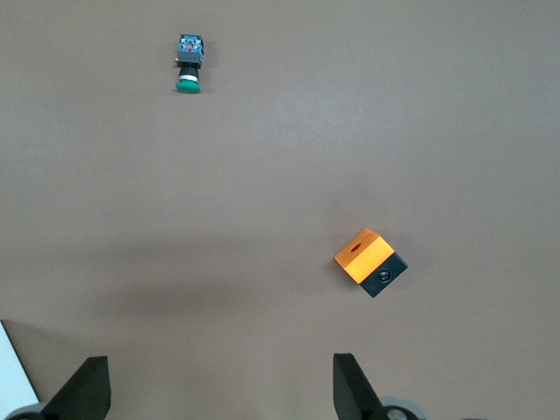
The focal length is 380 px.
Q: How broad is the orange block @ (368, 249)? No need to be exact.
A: approximately 3 inches
